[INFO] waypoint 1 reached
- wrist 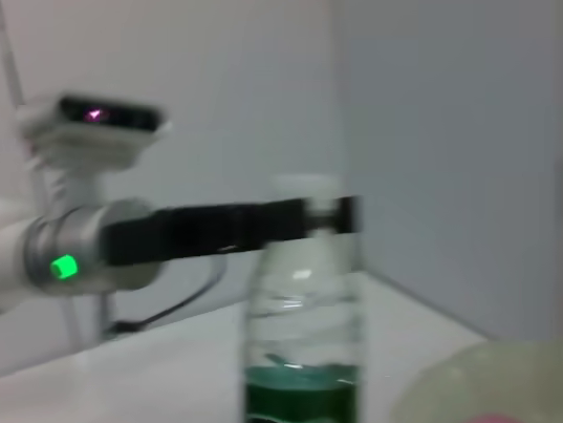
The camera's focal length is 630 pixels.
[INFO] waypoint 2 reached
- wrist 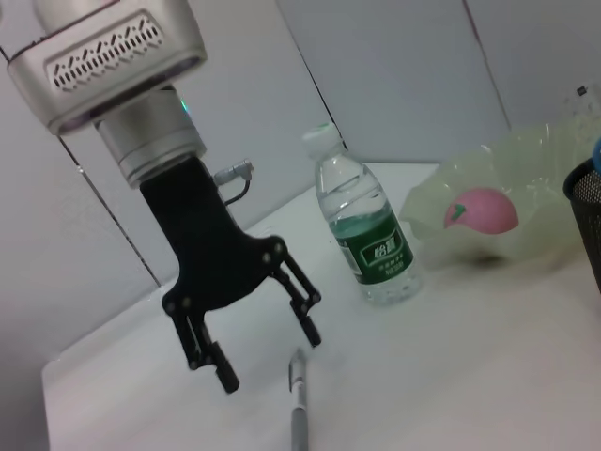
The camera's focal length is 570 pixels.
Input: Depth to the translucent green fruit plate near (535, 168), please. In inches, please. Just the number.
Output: 23.8
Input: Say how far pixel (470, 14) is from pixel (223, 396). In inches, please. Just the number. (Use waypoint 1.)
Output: 17.5
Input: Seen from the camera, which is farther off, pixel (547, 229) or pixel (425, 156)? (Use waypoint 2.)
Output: pixel (425, 156)
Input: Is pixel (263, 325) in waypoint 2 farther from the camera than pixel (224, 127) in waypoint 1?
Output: no
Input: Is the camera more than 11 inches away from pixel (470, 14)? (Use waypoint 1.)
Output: yes
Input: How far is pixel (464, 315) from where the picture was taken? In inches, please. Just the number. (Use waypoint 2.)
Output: 18.8
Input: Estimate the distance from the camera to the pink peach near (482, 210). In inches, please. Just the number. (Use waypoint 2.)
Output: 20.0
